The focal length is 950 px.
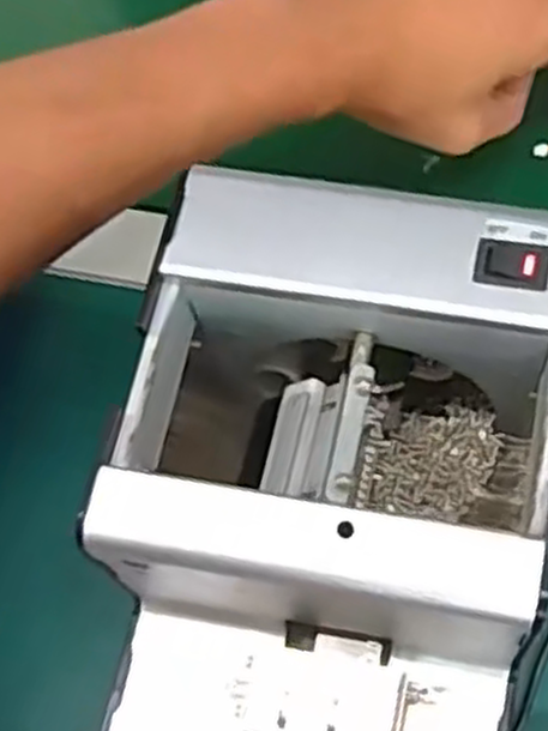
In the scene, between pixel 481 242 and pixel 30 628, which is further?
pixel 30 628

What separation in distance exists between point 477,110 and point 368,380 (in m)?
0.201

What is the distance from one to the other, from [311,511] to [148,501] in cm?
4.4

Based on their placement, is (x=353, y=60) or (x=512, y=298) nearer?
(x=512, y=298)

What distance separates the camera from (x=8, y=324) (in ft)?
1.418

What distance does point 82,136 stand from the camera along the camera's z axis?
1.172 feet

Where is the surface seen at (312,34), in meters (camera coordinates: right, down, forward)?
(0.016, -0.123, 0.379)

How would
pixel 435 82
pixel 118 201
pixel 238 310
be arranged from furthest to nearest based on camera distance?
pixel 435 82 > pixel 118 201 > pixel 238 310

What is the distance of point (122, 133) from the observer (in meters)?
0.363

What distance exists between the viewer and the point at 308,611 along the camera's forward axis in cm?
30.2

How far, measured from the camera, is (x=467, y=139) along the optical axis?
438mm

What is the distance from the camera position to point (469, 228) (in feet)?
0.910

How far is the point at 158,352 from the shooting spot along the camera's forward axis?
282 millimetres

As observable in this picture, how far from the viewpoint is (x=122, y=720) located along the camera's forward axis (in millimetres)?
293

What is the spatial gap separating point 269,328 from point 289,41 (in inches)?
5.32

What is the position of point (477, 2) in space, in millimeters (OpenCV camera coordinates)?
(82, -141, 391)

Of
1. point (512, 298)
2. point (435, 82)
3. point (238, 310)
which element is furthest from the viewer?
point (435, 82)

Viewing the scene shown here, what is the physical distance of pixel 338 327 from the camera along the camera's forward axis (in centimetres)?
29.0

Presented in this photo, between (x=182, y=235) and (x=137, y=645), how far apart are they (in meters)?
0.129

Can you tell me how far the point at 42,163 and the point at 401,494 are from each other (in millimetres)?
168

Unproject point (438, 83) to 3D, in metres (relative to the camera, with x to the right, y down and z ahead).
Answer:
(0.069, -0.116, 0.409)

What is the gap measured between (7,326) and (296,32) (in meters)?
0.172
